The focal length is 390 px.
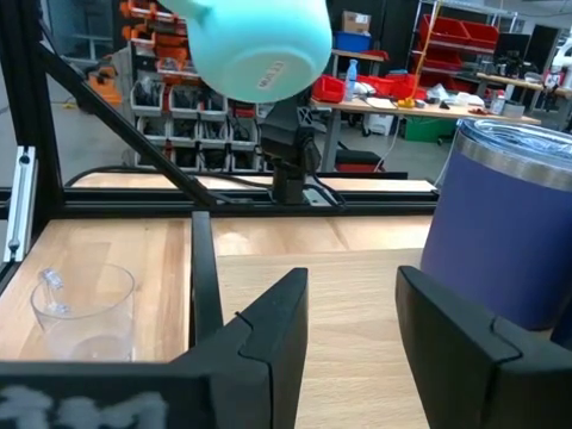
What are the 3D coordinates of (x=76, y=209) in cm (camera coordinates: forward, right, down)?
(58.4, -30.5, -0.8)

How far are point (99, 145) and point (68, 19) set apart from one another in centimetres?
267.9

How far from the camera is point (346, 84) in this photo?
2252 mm

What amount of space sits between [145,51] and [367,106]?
1239 mm

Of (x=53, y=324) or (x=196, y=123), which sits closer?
(x=53, y=324)

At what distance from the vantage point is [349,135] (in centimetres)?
441.7

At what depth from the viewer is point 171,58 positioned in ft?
6.850

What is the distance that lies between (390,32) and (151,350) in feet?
15.427

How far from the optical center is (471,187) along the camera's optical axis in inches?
8.47

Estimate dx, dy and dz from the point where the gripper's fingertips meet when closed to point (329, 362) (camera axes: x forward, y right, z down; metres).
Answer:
(0.083, 0.003, 0.055)

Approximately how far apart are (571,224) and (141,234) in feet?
1.698

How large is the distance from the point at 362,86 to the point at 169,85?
1147 mm

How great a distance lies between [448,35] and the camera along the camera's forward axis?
423.8 cm

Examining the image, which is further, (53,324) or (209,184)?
(209,184)

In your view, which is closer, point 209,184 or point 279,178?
point 279,178

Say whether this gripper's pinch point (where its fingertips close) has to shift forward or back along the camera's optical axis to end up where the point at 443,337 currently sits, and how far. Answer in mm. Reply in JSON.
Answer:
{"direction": "back", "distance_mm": 36}

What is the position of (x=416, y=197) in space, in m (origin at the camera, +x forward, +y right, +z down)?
(0.766, 0.266, -0.035)

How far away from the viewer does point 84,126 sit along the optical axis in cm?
370.9

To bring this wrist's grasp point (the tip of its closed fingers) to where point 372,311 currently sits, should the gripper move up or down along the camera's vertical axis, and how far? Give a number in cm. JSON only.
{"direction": "down", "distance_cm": 4.0}

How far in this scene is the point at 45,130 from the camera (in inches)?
20.82

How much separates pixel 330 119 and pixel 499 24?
332.1 cm

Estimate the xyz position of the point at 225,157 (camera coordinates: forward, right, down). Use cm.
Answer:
(222.1, -33.7, -32.1)

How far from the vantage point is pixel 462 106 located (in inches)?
104.82

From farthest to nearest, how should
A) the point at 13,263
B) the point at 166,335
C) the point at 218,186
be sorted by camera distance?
the point at 218,186 → the point at 13,263 → the point at 166,335

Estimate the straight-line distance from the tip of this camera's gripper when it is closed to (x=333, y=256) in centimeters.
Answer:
17.6

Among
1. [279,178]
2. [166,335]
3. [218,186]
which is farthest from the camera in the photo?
[218,186]

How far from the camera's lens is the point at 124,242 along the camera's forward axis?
54.2 cm
